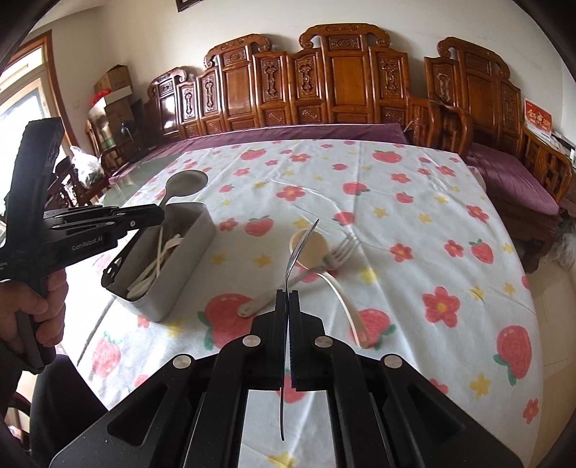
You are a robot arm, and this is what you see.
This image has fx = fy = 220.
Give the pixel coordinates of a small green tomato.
Not in the image
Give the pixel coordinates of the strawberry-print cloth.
(x=414, y=216)
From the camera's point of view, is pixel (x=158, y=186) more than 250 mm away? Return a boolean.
True
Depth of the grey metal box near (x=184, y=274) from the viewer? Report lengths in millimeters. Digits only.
300
